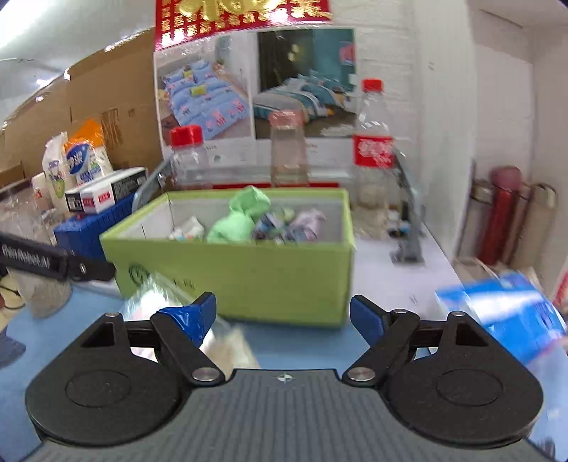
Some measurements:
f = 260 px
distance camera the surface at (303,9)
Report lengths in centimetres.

36.1 cm

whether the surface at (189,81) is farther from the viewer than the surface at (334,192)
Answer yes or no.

yes

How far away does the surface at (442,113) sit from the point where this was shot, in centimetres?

32.1 cm

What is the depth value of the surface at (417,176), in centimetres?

46.6 cm

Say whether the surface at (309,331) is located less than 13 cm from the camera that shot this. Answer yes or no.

no

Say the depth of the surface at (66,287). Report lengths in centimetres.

30.5 cm

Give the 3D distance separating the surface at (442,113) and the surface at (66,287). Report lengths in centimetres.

64.1 cm

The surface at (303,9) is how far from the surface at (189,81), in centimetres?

26.3 cm

